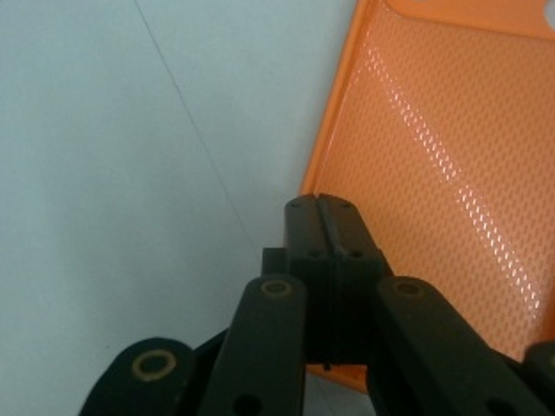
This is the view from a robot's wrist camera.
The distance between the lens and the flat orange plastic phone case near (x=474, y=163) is 0.11 m.
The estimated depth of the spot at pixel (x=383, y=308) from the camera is 0.07 m.
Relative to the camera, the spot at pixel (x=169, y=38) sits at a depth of 0.14 m.
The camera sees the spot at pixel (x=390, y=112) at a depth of 0.12 m.
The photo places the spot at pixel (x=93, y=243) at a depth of 0.13 m.
